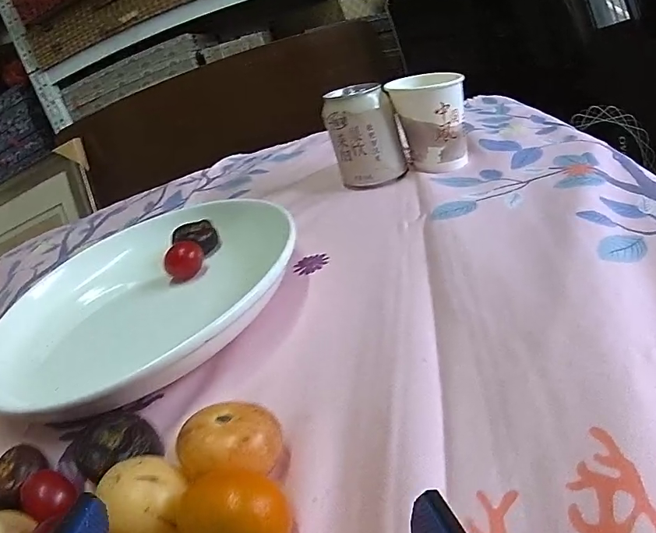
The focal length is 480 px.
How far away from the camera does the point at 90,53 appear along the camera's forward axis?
1.075 meters

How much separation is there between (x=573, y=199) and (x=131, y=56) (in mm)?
1189

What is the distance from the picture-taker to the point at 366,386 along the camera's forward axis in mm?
214

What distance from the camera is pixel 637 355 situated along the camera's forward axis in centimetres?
17.9

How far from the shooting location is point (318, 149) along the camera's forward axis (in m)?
0.582

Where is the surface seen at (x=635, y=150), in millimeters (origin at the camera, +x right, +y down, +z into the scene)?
(802, -348, 1047)

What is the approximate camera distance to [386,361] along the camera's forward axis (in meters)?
0.225

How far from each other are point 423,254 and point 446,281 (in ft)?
0.129

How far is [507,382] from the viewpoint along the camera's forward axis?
0.189m

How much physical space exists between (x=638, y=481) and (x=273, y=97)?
113.7 centimetres

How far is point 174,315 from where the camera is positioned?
31.0 cm

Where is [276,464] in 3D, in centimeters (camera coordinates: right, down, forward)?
(-1.9, 7.6, 17.5)

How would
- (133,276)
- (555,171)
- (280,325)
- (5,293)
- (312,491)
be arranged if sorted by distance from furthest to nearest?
(5,293) → (133,276) → (555,171) → (280,325) → (312,491)

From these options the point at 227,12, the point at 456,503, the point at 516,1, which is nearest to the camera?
the point at 456,503

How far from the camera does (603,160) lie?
34.0 cm

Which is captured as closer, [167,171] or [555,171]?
[555,171]

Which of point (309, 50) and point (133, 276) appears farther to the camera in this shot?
point (309, 50)

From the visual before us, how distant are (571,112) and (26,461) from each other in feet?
4.068

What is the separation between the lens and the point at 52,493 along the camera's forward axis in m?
0.169

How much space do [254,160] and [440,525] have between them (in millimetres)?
568

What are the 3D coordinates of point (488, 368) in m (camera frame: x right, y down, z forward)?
(0.072, 0.042, 0.201)

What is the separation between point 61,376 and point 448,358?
0.803 ft

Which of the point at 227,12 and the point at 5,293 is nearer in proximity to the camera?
the point at 5,293
